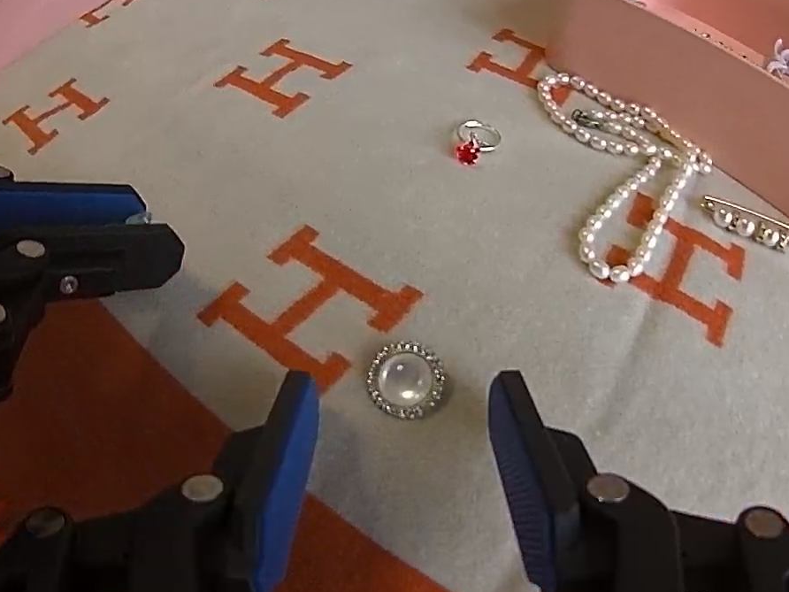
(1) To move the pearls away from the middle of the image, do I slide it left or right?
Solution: Right
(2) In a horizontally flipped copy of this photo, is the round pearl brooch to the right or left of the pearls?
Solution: Right
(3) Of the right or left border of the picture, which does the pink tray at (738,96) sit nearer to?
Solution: Right
